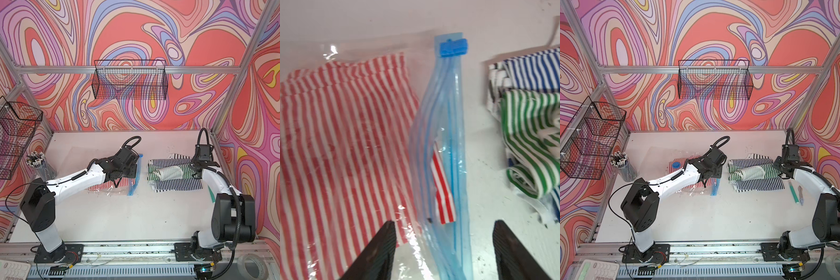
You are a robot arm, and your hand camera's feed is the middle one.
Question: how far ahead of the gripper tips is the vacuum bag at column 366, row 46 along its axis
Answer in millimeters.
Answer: around 196 mm

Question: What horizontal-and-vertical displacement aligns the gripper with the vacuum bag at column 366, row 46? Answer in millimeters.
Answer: left by 100 mm, then up by 75 mm

